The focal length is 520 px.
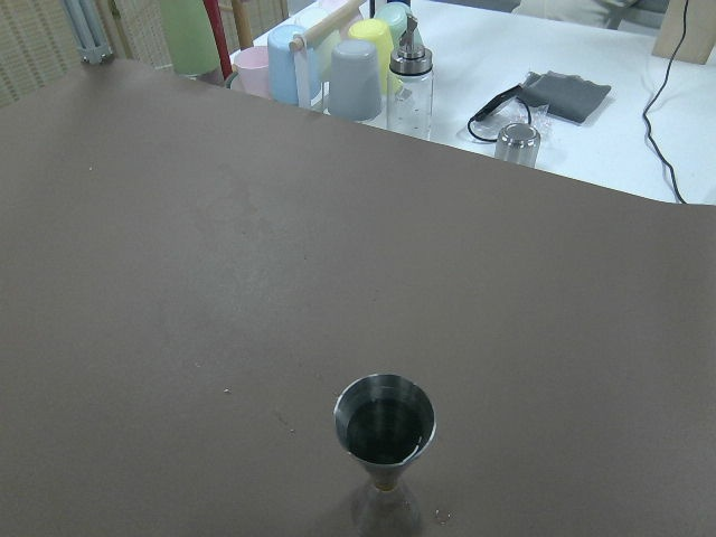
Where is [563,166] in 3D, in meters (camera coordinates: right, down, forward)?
(0.290, -0.150, 0.739)

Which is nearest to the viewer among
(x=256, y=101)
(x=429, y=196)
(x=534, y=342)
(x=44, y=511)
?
(x=44, y=511)

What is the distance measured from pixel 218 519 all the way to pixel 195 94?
1.851ft

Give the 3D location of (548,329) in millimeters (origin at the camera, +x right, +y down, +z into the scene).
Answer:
(151, 46, 413)

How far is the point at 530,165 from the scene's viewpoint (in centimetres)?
71.6

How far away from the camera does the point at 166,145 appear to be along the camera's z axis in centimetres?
61.6

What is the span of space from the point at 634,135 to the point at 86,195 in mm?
754

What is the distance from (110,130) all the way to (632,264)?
1.989 feet

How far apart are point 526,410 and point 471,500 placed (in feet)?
0.256

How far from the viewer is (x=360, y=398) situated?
25.9 cm

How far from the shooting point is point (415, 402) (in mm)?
254

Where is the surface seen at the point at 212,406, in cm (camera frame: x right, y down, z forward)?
(-10.6, 9.8, 37.6)

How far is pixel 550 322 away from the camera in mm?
418

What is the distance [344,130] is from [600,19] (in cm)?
85.8

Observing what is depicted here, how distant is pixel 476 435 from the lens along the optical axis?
0.353 m

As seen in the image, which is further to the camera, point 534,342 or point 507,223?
point 507,223

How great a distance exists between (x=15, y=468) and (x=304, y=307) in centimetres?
23.1

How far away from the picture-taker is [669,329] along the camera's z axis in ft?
1.340

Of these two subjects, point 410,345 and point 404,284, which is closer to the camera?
point 410,345

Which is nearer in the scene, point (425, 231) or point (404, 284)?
point (404, 284)

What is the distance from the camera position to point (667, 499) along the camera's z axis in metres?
0.320

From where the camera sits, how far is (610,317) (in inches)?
16.51

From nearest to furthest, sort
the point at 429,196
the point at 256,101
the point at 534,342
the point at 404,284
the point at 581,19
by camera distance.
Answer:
the point at 534,342 → the point at 404,284 → the point at 429,196 → the point at 256,101 → the point at 581,19
